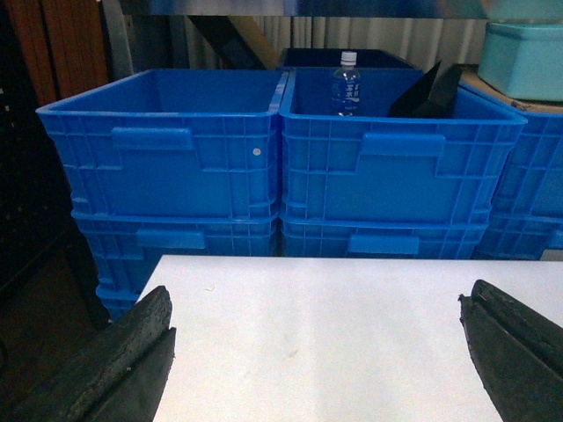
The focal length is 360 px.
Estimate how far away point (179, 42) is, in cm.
104.6
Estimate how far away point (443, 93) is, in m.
0.617
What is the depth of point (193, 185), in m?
0.493
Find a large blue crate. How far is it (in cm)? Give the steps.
Position in the image: (327, 239)
Endpoints: (283, 235), (476, 244)
Size in pixels = sqrt((476 - 283)^2 + (244 - 235)^2) = 193 px
Real size ≈ 29.3 cm
Depth = focal length * real size / size in pixels = 360 * 29.3 / 193 = 54.7 cm
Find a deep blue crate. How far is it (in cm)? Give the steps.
Position in the image: (370, 166)
Endpoints: (283, 142), (510, 149)
Size in pixels = sqrt((510 - 283)^2 + (149 - 142)^2) = 227 px
Real size ≈ 29.7 cm
Depth = focal length * real size / size in pixels = 360 * 29.7 / 227 = 47.1 cm
